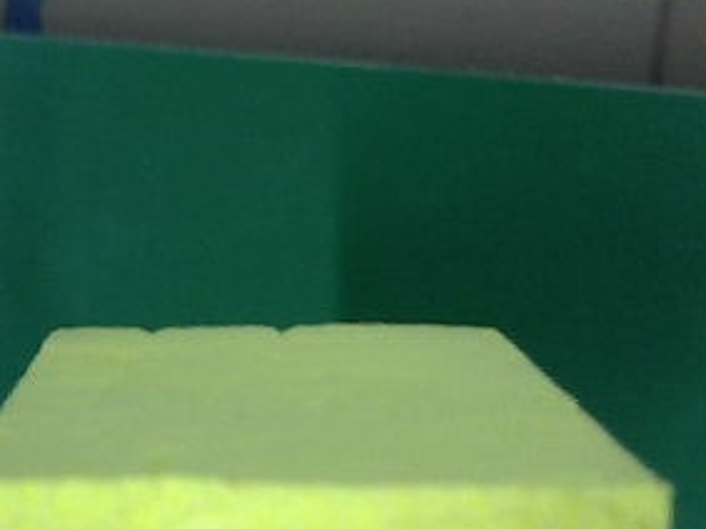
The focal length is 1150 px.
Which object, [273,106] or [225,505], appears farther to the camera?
[273,106]

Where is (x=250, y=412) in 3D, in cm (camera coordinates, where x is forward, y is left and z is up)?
(13.2, 1.2, -1.7)

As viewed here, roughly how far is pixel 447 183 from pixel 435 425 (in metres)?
0.112

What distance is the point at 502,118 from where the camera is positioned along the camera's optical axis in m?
0.237

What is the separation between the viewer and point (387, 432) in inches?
5.00

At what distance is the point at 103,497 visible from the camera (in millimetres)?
109

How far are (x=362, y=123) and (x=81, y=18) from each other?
0.100m

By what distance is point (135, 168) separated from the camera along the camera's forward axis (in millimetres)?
229

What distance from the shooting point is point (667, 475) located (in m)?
0.246

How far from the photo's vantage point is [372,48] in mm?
302

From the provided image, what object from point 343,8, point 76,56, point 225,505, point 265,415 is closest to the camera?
point 225,505

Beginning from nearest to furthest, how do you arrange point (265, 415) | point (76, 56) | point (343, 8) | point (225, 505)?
point (225, 505), point (265, 415), point (76, 56), point (343, 8)

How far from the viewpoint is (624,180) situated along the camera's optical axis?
0.241 meters

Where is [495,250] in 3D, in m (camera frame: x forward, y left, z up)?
(0.239, -0.028, 0.003)

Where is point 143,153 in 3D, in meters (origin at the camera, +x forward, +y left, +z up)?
(0.229, 0.042, 0.022)

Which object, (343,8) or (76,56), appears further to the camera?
(343,8)

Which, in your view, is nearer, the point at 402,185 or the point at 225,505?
the point at 225,505

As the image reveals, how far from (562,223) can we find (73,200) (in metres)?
0.099

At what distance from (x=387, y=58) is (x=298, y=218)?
0.085m

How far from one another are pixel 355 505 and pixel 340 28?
0.679ft

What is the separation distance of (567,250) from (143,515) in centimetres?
14.8

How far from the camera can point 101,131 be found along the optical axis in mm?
228

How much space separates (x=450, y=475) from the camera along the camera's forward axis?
11.5 cm
